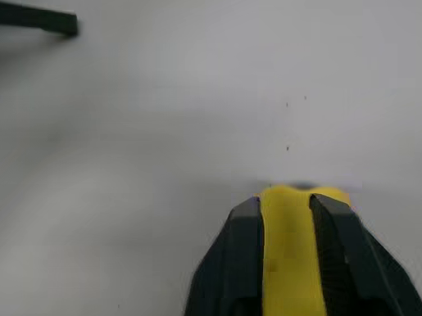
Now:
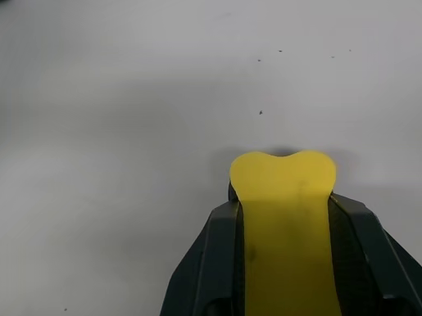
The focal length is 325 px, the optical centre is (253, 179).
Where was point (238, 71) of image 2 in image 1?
[268, 107]
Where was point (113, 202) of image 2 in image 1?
[161, 211]
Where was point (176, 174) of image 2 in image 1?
[215, 191]
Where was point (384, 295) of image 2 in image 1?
on the gripper
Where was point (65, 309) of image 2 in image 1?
[120, 299]
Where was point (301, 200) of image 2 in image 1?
hidden
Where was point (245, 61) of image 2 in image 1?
[275, 99]
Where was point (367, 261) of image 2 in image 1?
on the gripper
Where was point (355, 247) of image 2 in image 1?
on the gripper
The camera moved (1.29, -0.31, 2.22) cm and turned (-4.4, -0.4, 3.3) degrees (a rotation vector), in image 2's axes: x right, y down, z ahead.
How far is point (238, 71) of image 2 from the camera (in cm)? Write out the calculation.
Same point in image 1: (268, 107)
Lens distortion: small
With the camera's turn undone = (268, 107) rotated by (4.4, 0.4, -3.3) degrees = (266, 79)
Disparity in x = 266 − 238 = 28 px
Pixels from centre = 266 − 253 = 13 px
Depth = (focal length × move right − pixels from centre × move ahead) ÷ disparity = (325 × 1.29 − 13 × 2.22) ÷ 28 = (419.25 − 28.86) ÷ 28 = 390.39 ÷ 28 = 13.9 cm
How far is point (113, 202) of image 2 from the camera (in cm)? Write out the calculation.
Same point in image 1: (161, 211)
Lens distortion: small
With the camera's turn undone = (161, 211) rotated by (4.4, 0.4, -3.3) degrees = (165, 191)
Disparity in x = 165 − 113 = 52 px
Pixels from centre = 165 − 253 = -88 px
Depth = (focal length × move right − pixels from centre × move ahead) ÷ disparity = (325 × 1.29 − (-88) × 2.22) ÷ 52 = (419.25 − (-195.36)) ÷ 52 = 614.61 ÷ 52 = 11.8 cm
